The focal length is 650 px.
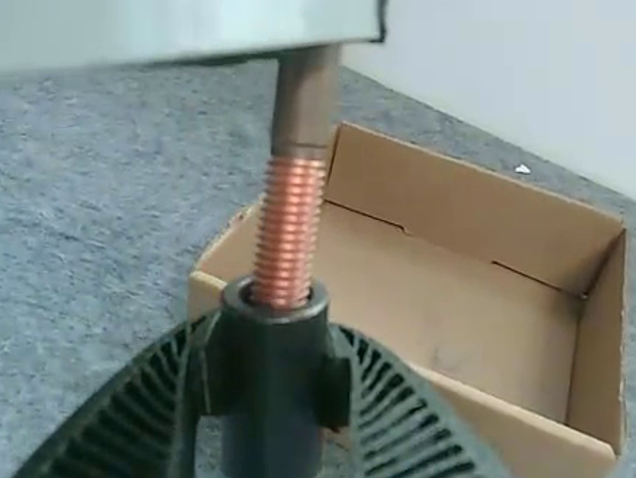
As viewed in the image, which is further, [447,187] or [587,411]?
[447,187]

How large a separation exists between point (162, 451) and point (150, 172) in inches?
12.15

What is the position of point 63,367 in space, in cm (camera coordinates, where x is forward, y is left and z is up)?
(26.1, 10.0, -5.0)

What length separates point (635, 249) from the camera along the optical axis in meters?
0.398

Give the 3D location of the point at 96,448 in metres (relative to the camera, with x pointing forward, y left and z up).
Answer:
(0.085, 0.028, -0.026)

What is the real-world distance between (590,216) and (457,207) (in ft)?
0.211

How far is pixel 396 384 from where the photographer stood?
0.104m

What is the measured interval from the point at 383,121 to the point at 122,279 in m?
0.249

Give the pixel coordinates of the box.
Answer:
(469, 423)

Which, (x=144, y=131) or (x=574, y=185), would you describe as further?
(x=574, y=185)

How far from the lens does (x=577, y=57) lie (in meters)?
0.432

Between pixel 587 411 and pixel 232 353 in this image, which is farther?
pixel 587 411

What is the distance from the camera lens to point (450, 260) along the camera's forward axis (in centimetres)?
35.7

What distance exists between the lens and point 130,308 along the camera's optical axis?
292 millimetres

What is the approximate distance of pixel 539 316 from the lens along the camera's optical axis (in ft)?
1.088

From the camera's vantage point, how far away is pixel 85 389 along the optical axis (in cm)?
25.4

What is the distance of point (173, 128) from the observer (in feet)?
1.388

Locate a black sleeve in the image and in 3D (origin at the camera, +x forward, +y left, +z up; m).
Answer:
[269, 400], at (0.110, 0.008, -0.027)

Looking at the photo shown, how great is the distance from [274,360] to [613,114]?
395mm
